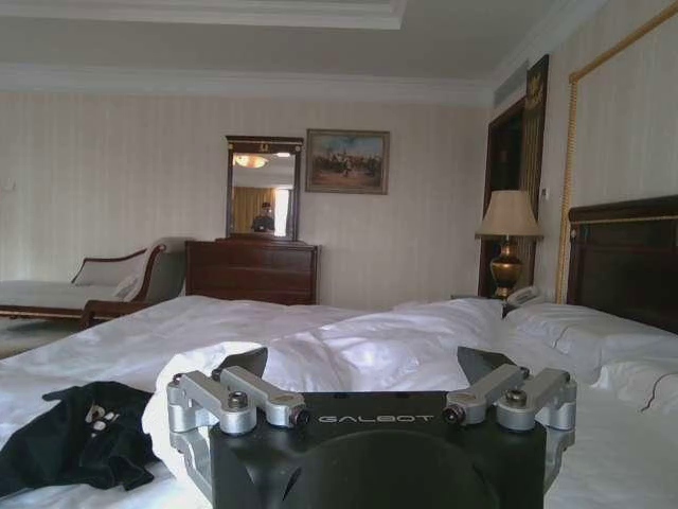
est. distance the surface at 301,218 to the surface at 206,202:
1.0 m
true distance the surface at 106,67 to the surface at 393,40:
2.8 m
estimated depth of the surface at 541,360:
1.5 m
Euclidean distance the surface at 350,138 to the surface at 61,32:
2.5 m
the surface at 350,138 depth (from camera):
4.0 m
